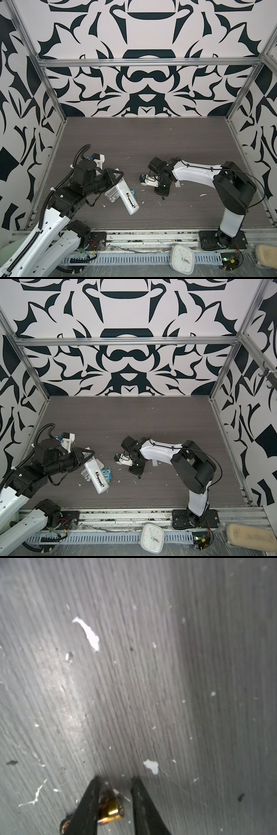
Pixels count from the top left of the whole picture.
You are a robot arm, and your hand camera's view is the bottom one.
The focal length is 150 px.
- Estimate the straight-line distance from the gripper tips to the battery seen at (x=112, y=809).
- Approx. 0.5 inches.
